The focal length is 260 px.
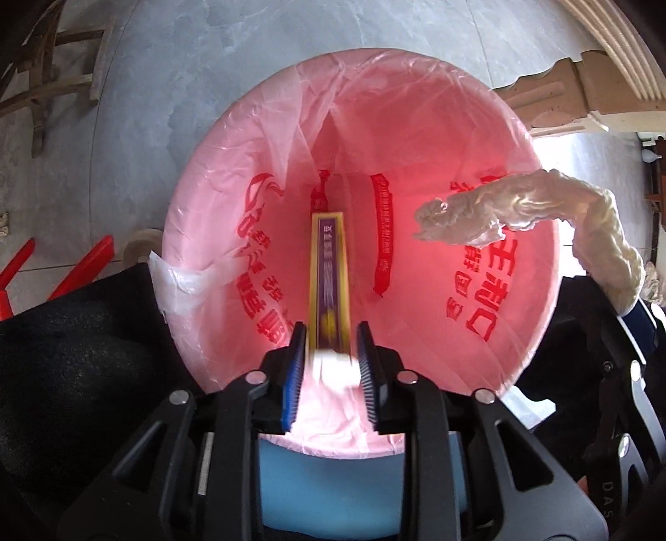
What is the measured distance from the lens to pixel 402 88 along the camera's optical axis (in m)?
0.11

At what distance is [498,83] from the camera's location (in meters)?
0.36

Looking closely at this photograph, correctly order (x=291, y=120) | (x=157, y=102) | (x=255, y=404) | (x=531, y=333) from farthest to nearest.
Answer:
1. (x=157, y=102)
2. (x=531, y=333)
3. (x=291, y=120)
4. (x=255, y=404)

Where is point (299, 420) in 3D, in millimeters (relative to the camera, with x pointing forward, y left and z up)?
(150, 23, -104)

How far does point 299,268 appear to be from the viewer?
0.32 meters

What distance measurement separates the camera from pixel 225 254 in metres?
0.15

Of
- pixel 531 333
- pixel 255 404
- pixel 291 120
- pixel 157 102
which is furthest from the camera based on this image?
pixel 157 102

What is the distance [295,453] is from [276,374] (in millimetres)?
207

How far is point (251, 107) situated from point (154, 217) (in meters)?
0.35

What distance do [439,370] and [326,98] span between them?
222mm

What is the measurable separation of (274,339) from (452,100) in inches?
8.27

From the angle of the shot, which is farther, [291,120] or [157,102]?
[157,102]

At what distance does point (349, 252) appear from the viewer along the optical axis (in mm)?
379

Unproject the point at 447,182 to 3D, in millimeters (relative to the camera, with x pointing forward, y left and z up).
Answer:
(204, -102, 76)

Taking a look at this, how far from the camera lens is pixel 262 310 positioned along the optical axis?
0.681 ft

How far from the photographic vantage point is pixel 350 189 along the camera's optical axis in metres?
0.34

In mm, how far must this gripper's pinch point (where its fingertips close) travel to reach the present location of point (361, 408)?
95

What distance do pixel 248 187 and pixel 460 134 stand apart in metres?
0.15

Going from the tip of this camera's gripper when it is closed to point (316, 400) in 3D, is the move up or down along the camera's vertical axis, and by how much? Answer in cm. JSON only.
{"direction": "down", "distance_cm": 6.6}

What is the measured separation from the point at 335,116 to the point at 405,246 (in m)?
0.23

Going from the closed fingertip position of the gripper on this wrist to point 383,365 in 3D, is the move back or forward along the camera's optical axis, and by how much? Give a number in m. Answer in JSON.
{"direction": "back", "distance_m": 0.043}

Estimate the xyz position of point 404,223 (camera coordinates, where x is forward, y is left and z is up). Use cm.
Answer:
(32.5, -9.4, 5.8)

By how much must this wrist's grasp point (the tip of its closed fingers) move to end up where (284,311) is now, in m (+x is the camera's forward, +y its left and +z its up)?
(0.117, 0.048, -0.009)

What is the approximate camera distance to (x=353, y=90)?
0.11 meters

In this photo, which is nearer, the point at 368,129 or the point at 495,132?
the point at 495,132

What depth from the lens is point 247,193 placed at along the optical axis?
0.16 meters
